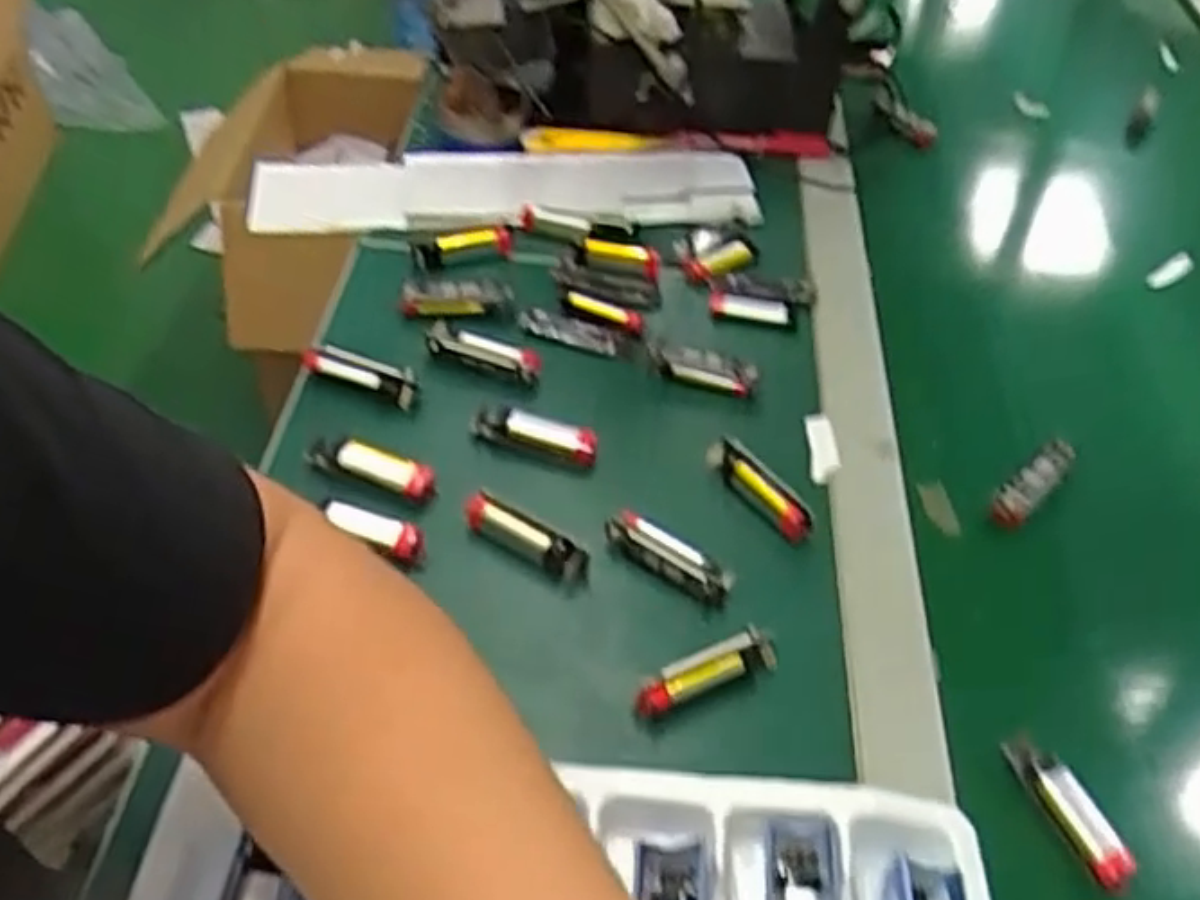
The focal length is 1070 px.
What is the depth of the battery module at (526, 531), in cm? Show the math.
Opposite edges: (464, 503), (587, 573)
Physical size: about 6.8 cm
Size in the image = sqrt((587 - 464)^2 + (573 - 503)^2) = 142 px
Depth = focal length * physical size / size in the image = 1070 * 6.8 / 142 = 51.2 cm
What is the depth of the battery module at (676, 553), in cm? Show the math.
Opposite edges: (607, 521), (729, 594)
Physical size: about 6.9 cm
Size in the image = sqrt((729 - 607)^2 + (594 - 521)^2) = 142 px
Depth = focal length * physical size / size in the image = 1070 * 6.9 / 142 = 52.0 cm
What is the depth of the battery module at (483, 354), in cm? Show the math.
Opposite edges: (425, 335), (540, 372)
Physical size: about 6.9 cm
Size in the image = sqrt((540 - 425)^2 + (372 - 335)^2) = 121 px
Depth = focal length * physical size / size in the image = 1070 * 6.9 / 121 = 61.0 cm
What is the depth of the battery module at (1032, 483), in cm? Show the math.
Opposite edges: (1072, 445), (994, 523)
Physical size: about 6.1 cm
Size in the image = sqrt((1072 - 994)^2 + (523 - 445)^2) = 110 px
Depth = focal length * physical size / size in the image = 1070 * 6.1 / 110 = 59.3 cm
